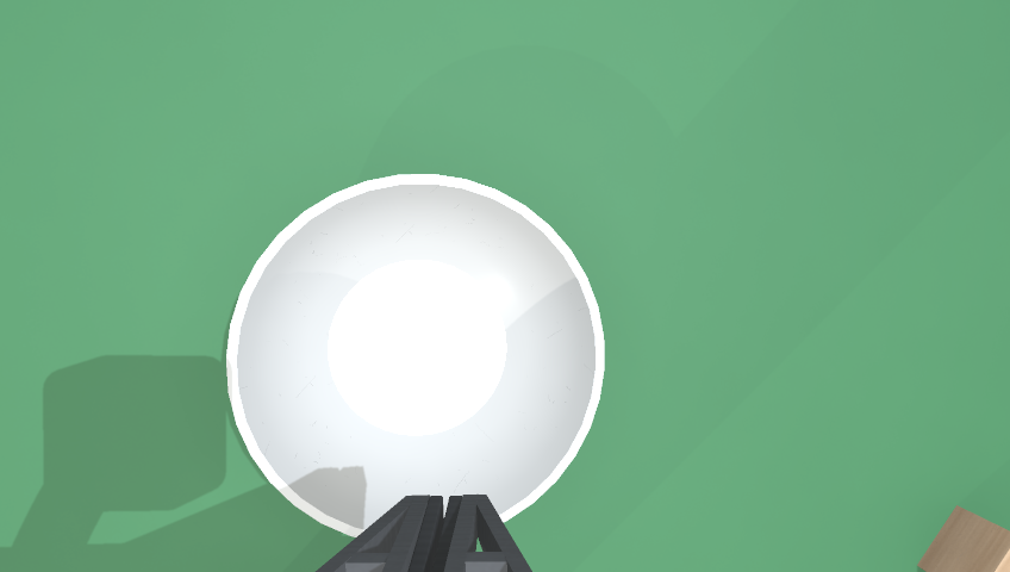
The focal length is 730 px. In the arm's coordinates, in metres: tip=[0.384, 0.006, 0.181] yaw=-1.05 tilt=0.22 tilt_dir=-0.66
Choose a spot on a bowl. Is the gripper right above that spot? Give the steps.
Bowl: at (415, 352)
Where the gripper would land: (415, 371)
Offset right in the picture ≈ 0.000 m
Offset up in the picture ≈ 0.007 m
Picture right, in the arm's axes = (cos(yaw), sin(yaw)) = (cos(-1.05), sin(-1.05)) = (0.498, -0.867)
Picture up, in the arm's axes = (-sin(yaw), cos(yaw)) = (0.867, 0.498)
Move = offset right · picture right + offset up · picture up = 0.000 · (0.498, -0.867) + 0.007 · (0.867, 0.498) = (0.006, 0.003) m
Target = tip + move = (0.384, 0.006) + (0.006, 0.003) = (0.390, 0.009) m
Length of the move = √(0.006² + 0.003²) = 0.007 m
Lined up (within 0.02 m)? 0.007 < 0.02, so yes
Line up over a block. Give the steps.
Block: at (968, 546)
Where the gripper would land: (415, 371)
Offset right in the picture ≈ 0.210 m
Offset up in the picture ≈ -0.079 m
Picture right, in the arm's axes = (cos(yaw), sin(yaw)) = (cos(-1.05), sin(-1.05)) = (0.498, -0.867)
Picture up, in the arm's axes = (-sin(yaw), cos(yaw)) = (0.867, 0.498)
Move = offset right · picture right + offset up · picture up = 0.210 · (0.498, -0.867) + (-0.079) · (0.867, 0.498) = (0.036, -0.221) m
Target = tip + move = (0.384, 0.006) + (0.036, -0.221) = (0.420, -0.215) m
Length of the move = √(0.036² + (-0.221)²) = 0.224 m
Lined up before moving (within 0.02 m)? 0.224 ≥ 0.02, so no
